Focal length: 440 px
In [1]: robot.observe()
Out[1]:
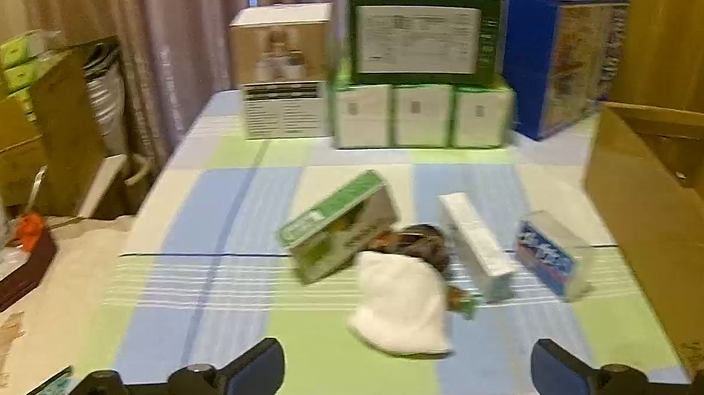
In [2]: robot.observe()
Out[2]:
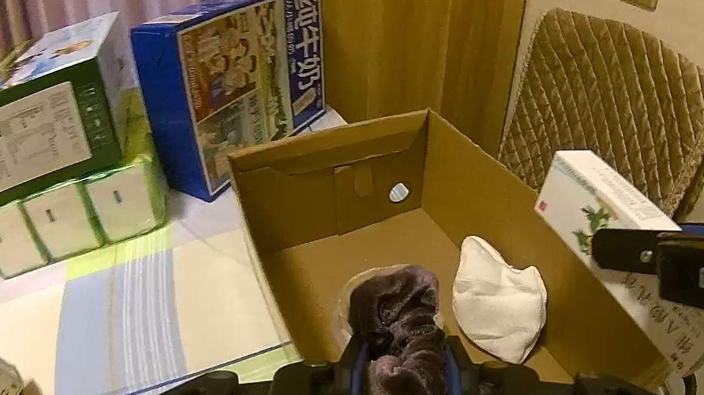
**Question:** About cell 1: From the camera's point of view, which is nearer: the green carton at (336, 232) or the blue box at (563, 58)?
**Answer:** The green carton.

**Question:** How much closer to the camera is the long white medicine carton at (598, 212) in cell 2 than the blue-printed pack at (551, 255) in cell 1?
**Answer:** 21.9 cm.

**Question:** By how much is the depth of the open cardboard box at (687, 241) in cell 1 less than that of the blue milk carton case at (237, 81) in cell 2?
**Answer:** 14.3 cm.

